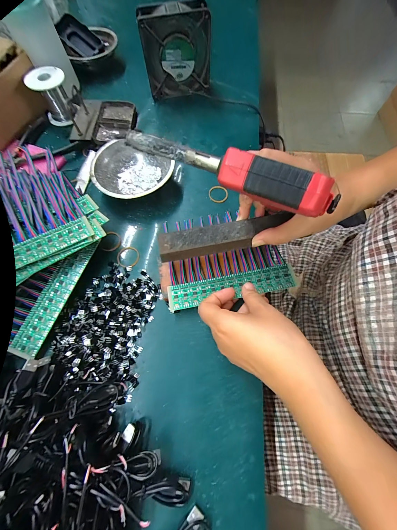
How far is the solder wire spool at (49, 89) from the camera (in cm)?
39.0
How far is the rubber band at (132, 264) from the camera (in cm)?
30.7
